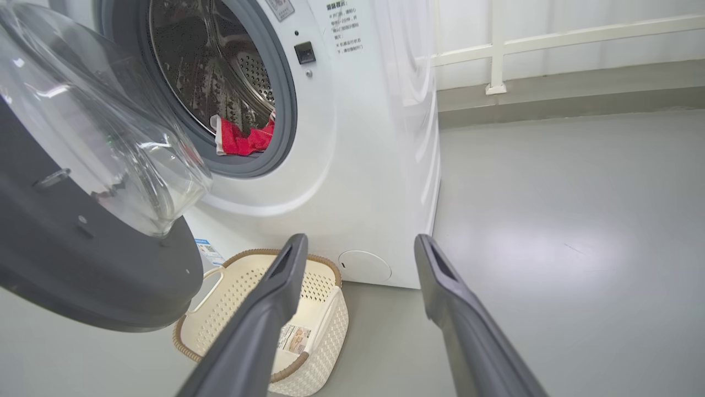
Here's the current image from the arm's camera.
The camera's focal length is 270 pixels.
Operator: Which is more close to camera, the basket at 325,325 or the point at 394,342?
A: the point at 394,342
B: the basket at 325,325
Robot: B: the basket at 325,325
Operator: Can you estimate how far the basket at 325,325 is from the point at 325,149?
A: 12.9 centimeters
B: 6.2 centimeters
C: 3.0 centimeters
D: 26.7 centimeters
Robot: D: 26.7 centimeters
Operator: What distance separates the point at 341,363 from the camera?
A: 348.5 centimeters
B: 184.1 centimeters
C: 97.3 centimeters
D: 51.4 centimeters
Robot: D: 51.4 centimeters
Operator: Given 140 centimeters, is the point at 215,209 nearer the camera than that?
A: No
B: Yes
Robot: B: Yes
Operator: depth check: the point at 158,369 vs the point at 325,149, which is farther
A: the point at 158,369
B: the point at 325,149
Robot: A: the point at 158,369
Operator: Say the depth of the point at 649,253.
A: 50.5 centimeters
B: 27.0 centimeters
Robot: A: 50.5 centimeters
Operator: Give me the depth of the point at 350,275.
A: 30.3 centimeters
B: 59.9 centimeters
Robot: B: 59.9 centimeters
